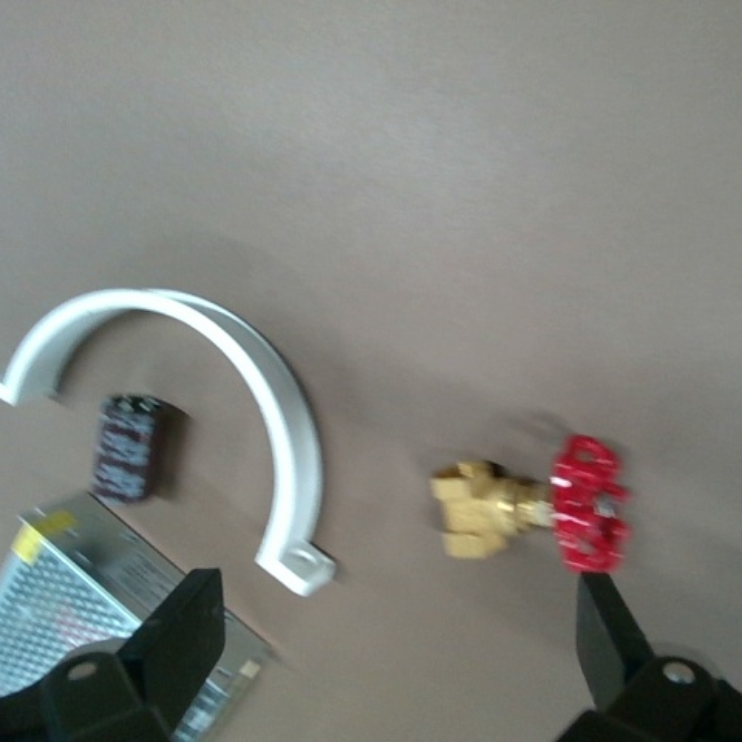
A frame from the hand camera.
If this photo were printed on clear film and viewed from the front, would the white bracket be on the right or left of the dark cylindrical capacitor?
Right
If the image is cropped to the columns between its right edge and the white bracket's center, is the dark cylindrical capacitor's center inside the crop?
No
